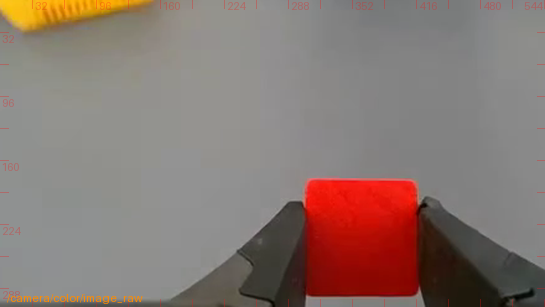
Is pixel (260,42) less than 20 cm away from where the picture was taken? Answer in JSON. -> {"value": false}
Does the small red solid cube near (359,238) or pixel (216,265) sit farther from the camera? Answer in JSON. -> {"value": "pixel (216,265)"}
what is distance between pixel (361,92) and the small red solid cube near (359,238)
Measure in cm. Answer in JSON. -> {"value_cm": 24.4}
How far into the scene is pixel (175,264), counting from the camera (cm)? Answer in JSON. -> {"value_cm": 24.4}
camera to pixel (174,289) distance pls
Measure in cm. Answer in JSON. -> {"value_cm": 23.4}
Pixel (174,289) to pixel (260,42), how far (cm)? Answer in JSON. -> {"value_cm": 22.9}
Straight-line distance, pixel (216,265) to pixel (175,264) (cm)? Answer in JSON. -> {"value_cm": 2.4}
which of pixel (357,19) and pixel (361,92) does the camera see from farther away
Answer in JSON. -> {"value": "pixel (357,19)"}
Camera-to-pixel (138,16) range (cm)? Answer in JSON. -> {"value_cm": 41.1}
